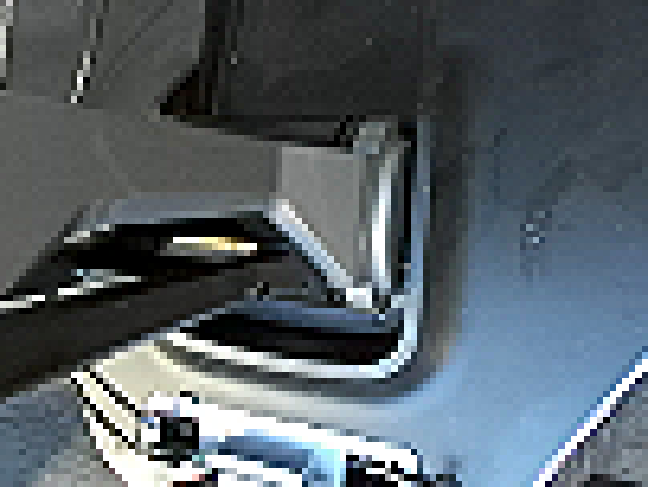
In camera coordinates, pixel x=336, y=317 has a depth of 0.449 metres.
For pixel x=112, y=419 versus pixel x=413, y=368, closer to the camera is pixel x=413, y=368.
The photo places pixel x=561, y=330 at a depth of 0.369 metres.
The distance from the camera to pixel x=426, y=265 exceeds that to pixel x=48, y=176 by 0.266 metres.
